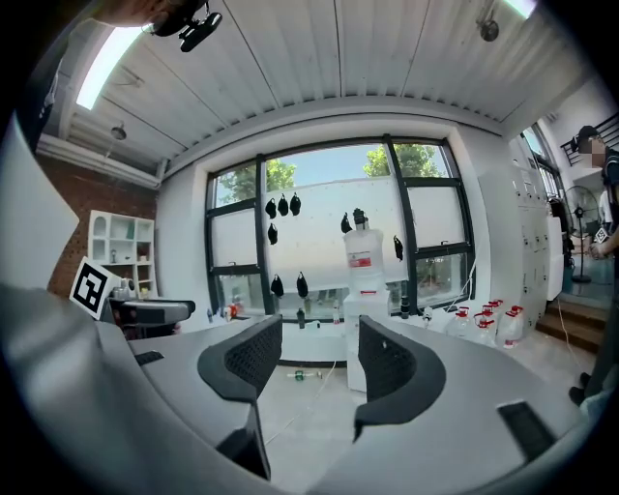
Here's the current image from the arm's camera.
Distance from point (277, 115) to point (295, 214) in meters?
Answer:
1.2
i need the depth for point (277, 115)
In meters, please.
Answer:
1.3
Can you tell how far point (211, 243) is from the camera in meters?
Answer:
1.8
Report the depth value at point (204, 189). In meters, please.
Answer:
1.8
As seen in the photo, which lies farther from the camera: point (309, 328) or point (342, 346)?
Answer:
point (309, 328)
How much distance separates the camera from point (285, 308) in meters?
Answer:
1.7
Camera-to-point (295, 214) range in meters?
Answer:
1.7
